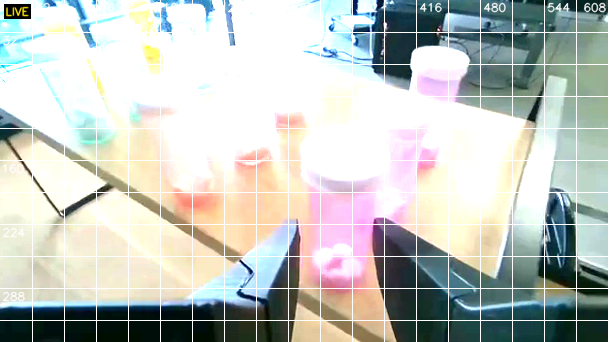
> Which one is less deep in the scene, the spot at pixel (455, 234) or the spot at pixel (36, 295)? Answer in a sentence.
The closer one is the spot at pixel (455, 234).
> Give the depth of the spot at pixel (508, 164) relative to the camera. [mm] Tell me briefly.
Estimated at 193 mm.
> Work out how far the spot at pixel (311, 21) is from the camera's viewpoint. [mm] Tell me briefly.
Looks like 3827 mm.
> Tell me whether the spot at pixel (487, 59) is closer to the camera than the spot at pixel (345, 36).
Yes.
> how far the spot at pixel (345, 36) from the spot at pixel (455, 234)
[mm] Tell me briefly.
Around 3610 mm, point to point.
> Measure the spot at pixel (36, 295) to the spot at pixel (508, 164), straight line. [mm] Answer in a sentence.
I get 395 mm.
